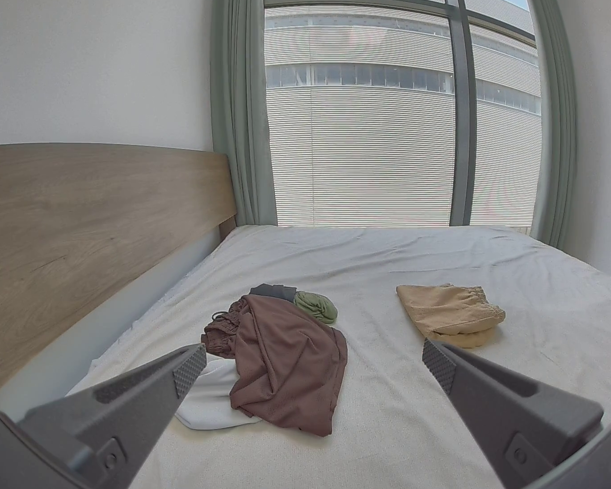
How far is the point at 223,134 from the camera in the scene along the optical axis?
1302mm

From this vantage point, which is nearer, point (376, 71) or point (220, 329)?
point (220, 329)

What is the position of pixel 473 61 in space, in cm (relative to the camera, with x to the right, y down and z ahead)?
(117.1, -125.6, 110.1)

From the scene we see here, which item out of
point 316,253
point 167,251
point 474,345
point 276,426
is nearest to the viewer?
point 276,426

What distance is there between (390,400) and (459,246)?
3.266ft

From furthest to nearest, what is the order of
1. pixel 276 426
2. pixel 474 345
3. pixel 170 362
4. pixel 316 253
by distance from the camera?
pixel 316 253, pixel 474 345, pixel 276 426, pixel 170 362

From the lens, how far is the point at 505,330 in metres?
0.471

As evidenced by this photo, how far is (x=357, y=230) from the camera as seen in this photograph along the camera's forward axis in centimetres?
139.3

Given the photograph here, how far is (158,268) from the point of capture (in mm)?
746

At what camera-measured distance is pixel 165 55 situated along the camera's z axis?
0.717 metres

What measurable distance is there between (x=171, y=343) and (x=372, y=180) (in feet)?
4.792

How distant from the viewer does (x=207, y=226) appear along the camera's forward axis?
3.541ft

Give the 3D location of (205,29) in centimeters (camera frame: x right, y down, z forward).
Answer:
(-61.2, -128.2, 99.4)

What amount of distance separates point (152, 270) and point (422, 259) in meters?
1.052

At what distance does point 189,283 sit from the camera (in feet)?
2.455

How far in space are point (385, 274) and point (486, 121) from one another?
1470 millimetres

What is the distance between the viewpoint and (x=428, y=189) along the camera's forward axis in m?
1.527

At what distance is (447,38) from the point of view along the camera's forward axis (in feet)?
3.786

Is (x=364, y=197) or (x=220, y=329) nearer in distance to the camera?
(x=220, y=329)

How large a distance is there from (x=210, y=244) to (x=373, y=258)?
0.838 meters

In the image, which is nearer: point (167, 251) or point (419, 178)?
point (167, 251)

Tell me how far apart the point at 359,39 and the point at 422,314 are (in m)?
1.700

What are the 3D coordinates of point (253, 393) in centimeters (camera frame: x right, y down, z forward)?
(-8.6, 24.4, 34.1)
